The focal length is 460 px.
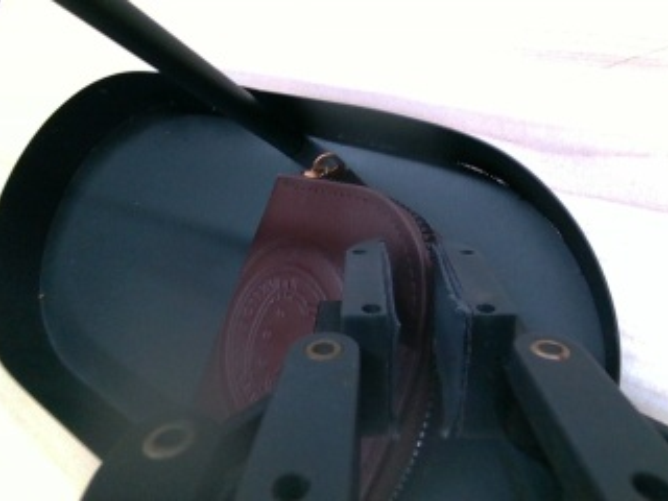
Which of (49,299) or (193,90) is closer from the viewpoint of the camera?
(193,90)

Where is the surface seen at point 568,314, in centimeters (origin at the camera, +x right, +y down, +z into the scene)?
(7.2, 1.9, 13.3)

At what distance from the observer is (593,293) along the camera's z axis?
130 mm

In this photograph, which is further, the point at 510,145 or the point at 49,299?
the point at 49,299

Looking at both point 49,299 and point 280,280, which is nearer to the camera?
point 280,280

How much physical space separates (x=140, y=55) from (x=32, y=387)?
6.17 inches

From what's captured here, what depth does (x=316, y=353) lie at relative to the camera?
0.239 ft

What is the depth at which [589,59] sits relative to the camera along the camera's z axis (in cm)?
15.3

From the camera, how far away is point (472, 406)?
8.1 centimetres

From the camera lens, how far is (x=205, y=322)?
203 millimetres

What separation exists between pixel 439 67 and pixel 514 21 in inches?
1.29

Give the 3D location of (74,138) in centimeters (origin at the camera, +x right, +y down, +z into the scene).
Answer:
(-14.3, -6.2, 26.2)

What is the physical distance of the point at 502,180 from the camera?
0.498ft

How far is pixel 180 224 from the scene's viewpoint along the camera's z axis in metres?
0.225

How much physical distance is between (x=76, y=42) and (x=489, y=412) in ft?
1.181

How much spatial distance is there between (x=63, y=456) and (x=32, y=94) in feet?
0.809

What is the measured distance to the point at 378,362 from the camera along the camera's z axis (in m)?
0.079
